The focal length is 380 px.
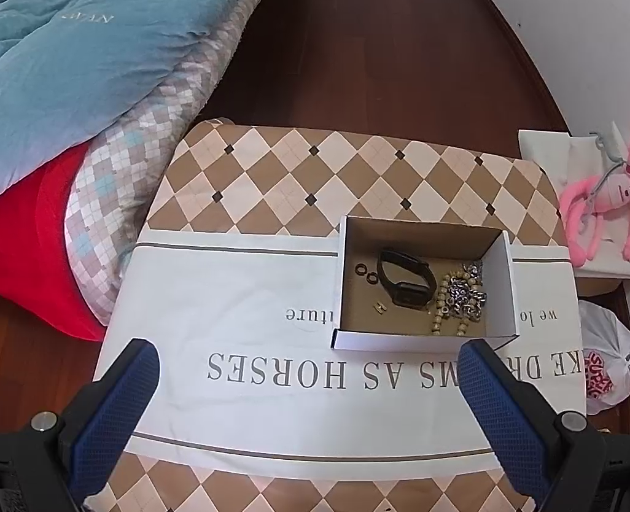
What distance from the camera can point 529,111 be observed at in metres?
1.247

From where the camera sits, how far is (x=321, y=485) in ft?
1.051

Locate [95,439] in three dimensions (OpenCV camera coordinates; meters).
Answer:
(-0.050, 0.044, 0.069)

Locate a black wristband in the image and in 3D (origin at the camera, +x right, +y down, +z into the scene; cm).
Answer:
(403,279), at (10.0, 2.7, 42.1)

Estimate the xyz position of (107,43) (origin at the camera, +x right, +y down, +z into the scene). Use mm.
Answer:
(-303, -307, 425)

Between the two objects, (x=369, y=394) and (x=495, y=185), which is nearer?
(x=369, y=394)

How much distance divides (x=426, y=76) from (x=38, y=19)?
133.4cm

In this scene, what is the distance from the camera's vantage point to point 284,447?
0.338 m

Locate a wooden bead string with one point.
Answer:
(439,315)

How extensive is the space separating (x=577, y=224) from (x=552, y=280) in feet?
1.442

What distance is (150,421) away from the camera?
0.343m

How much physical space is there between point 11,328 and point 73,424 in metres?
1.125

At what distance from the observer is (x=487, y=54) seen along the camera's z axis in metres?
1.419

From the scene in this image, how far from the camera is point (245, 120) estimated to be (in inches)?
46.22

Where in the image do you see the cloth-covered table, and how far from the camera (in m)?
[254, 308], 0.407 m

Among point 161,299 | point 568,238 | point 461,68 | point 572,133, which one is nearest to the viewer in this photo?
point 161,299

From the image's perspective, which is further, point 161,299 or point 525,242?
point 525,242

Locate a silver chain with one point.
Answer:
(466, 291)

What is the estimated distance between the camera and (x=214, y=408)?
1.163ft

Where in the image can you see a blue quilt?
(70,50)

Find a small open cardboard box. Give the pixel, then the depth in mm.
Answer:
(503, 283), 363 mm

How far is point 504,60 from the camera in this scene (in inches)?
55.47

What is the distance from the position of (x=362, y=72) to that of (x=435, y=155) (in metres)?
0.971
